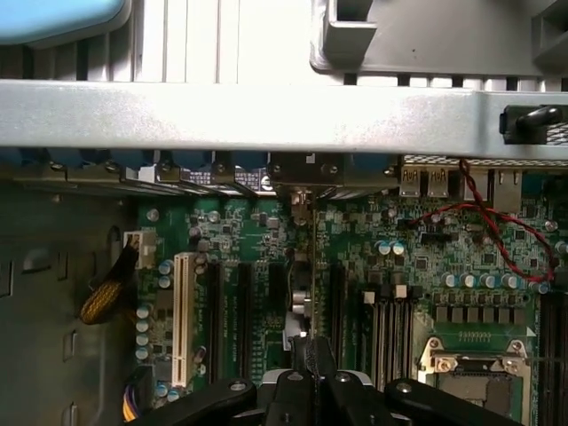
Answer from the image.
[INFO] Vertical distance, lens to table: 0.240 m
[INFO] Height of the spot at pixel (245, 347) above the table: 0.000 m
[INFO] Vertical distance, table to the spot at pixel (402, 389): 0.137 m
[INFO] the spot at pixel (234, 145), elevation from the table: 0.155 m
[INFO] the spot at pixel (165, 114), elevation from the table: 0.157 m
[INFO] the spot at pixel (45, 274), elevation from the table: 0.080 m
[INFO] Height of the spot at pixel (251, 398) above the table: 0.138 m
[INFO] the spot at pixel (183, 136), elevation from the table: 0.156 m
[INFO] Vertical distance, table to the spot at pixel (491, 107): 0.156 m
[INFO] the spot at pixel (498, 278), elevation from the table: 0.000 m
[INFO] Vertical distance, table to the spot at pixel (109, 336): 0.018 m
